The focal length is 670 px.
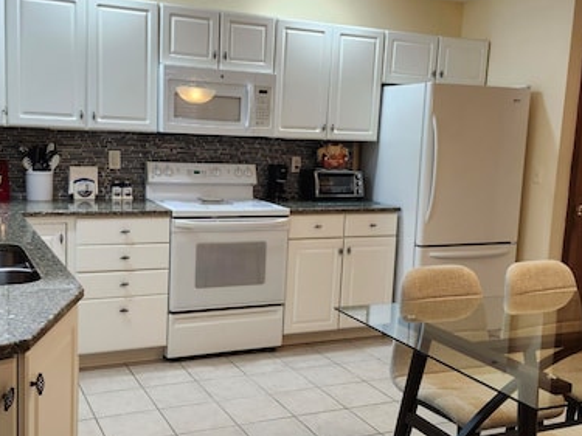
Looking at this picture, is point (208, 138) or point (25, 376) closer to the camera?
point (25, 376)

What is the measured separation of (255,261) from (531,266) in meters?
1.66

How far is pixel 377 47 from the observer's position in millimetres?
4528

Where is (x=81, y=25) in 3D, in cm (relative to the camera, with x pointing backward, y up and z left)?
(-371, 108, 118)

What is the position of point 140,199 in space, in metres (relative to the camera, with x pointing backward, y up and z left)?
(-4.26, 0.12, 0.97)

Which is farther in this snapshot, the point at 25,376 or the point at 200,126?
the point at 200,126

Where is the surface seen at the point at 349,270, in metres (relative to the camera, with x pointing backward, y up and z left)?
(-4.35, -0.34, -0.38)

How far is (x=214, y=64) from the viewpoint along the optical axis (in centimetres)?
406

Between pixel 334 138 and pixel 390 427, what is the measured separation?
6.77ft

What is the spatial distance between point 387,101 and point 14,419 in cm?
360

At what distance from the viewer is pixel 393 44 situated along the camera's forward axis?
457 centimetres

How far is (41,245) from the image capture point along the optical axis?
2.56m

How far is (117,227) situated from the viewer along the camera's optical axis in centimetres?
365

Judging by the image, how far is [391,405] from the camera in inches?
136

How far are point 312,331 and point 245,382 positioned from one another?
778mm

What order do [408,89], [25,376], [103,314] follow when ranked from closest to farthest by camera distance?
1. [25,376]
2. [103,314]
3. [408,89]

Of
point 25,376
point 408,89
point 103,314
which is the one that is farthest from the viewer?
point 408,89

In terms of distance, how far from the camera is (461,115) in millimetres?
4197

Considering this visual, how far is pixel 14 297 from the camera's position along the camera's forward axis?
1771mm

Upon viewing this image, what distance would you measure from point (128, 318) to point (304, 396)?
1087 mm

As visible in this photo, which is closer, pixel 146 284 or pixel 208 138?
pixel 146 284

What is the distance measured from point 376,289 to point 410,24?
77.4 inches

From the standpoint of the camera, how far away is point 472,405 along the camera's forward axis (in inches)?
91.3
